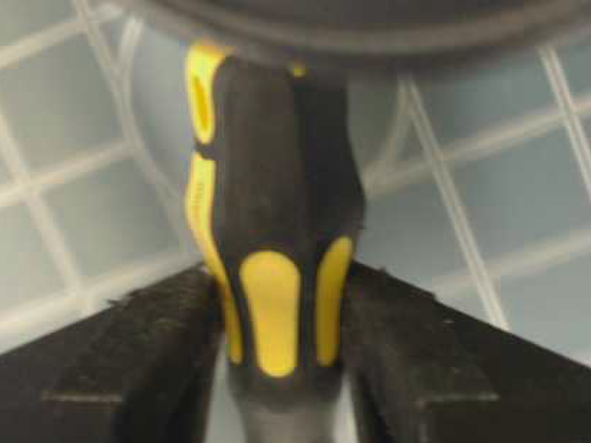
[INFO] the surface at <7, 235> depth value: 0.184 m
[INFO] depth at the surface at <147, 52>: 0.172 m
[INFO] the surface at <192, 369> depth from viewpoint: 0.120 m
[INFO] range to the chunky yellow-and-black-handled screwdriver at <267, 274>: 0.126 m
